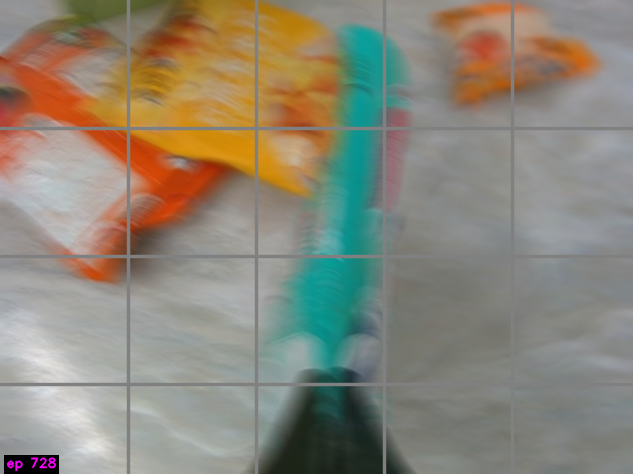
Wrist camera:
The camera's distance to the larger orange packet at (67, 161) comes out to 23.8 centimetres.
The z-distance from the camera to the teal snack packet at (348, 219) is 8.6 centimetres.
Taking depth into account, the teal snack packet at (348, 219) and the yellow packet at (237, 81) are 20.7 centimetres apart.
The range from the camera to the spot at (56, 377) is 22.6 centimetres.
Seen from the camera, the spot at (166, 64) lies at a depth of 24.9 centimetres.
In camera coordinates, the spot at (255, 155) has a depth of 24.4 centimetres.
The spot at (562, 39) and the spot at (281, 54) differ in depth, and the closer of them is the spot at (281, 54).
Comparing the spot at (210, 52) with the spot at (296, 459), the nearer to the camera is the spot at (296, 459).
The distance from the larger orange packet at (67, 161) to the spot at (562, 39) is 37.0 centimetres.
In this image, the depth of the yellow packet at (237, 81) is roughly 26.1 centimetres.
